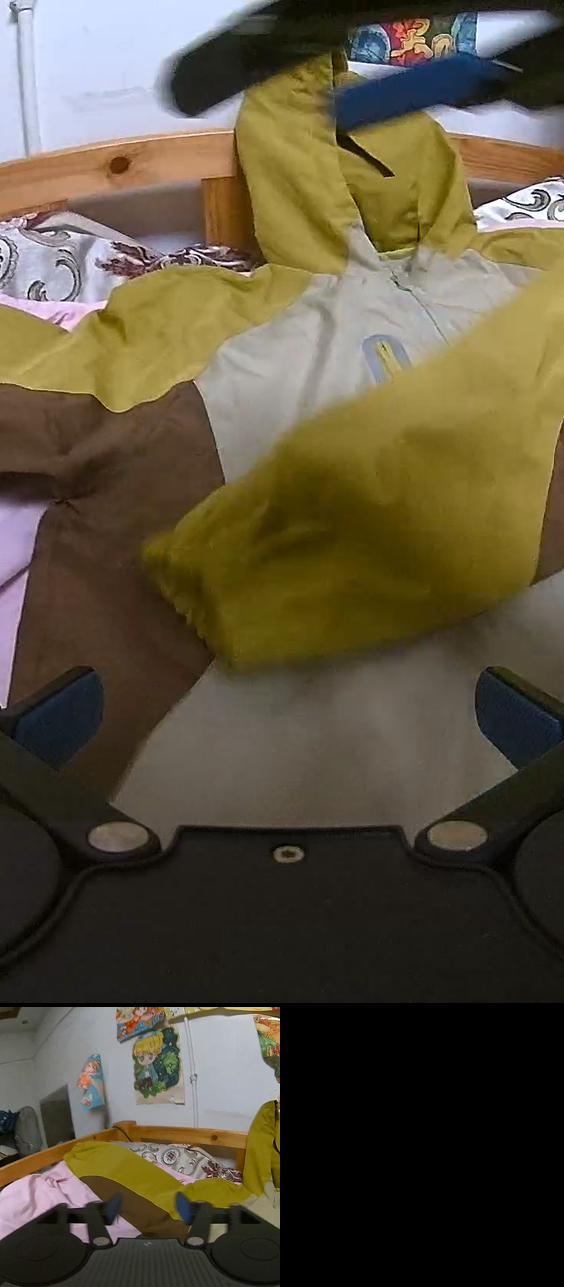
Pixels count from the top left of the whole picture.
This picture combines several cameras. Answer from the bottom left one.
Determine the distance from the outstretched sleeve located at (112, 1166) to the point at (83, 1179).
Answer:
approx 0.094 m
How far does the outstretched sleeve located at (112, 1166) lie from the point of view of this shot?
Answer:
I'd estimate 0.462 m.
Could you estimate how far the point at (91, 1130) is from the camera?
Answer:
Approximately 1.115 m.
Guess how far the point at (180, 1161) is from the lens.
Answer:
About 0.543 m from the camera.
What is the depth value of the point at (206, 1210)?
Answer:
It's roughly 0.079 m from the lens.
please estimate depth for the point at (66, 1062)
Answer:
Its depth is about 1.127 m.
